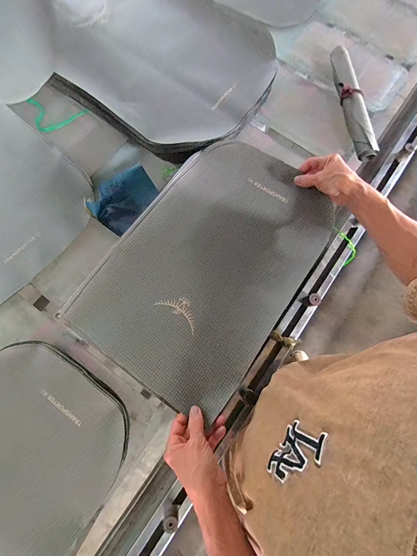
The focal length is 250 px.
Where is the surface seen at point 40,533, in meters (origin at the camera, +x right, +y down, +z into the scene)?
(-0.283, 0.432, 0.426)

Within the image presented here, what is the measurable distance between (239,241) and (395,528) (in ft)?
1.454

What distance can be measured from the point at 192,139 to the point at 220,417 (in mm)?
585

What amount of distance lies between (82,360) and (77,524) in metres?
0.268

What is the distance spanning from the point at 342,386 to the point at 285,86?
2.521 feet

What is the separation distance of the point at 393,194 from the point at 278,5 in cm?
112.2

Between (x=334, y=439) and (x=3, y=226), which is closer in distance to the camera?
(x=334, y=439)

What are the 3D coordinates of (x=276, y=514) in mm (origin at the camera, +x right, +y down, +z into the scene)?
(62, 213, 228)

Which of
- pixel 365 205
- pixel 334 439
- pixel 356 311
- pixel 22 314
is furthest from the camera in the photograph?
pixel 356 311

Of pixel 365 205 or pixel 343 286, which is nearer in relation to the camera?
pixel 365 205

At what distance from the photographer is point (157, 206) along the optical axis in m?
0.516

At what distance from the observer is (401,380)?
0.749 feet

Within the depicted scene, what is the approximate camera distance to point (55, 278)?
54.7 cm

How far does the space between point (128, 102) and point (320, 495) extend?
766 mm

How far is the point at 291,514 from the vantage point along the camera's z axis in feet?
0.697

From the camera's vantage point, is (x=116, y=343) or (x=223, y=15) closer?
(x=116, y=343)

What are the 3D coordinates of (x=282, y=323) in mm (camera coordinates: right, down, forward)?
(151, 93, 514)

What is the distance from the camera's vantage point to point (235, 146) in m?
0.550

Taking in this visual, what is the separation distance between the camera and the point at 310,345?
123.0 centimetres

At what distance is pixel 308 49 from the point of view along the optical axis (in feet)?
2.451

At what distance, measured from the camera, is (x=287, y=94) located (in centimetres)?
68.6

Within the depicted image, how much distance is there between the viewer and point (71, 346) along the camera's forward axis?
521mm

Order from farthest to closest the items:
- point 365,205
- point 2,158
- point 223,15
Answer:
point 223,15
point 2,158
point 365,205
